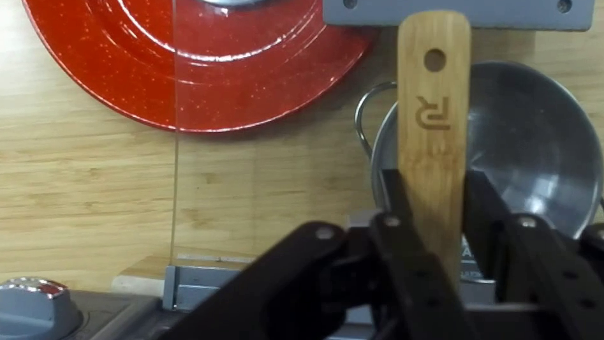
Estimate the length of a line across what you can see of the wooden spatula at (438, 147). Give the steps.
Physical span ~ 2.3 cm
Endpoints: (398, 147), (466, 148)
Span in the image = sqrt((466 - 398)**2 + (148 - 147)**2) = 68 px
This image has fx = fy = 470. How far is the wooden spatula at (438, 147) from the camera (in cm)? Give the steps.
Depth = focal length * physical span / span in the image = 470 * 2.3 / 68 = 15.9 cm
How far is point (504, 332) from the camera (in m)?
0.09
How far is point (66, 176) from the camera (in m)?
0.32
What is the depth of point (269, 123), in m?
0.29
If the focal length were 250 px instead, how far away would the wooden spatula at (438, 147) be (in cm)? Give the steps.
Depth = focal length * physical span / span in the image = 250 * 2.3 / 68 = 8.5 cm
